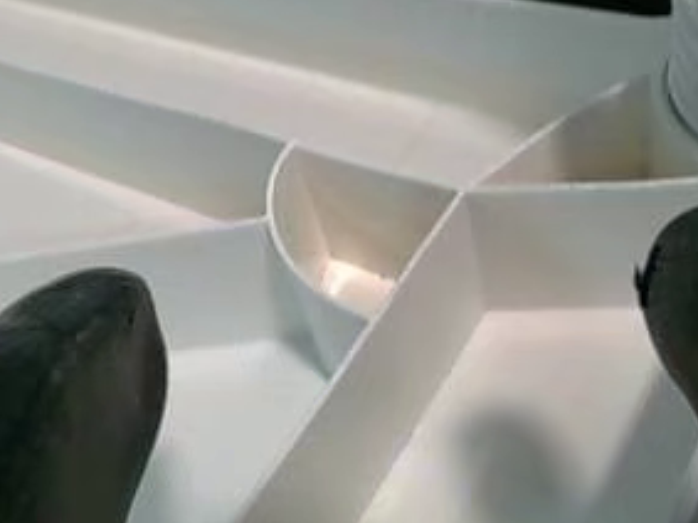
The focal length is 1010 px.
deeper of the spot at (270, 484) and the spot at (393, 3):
The spot at (393, 3).
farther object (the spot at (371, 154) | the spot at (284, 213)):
The spot at (371, 154).
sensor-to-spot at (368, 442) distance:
5.9 in.
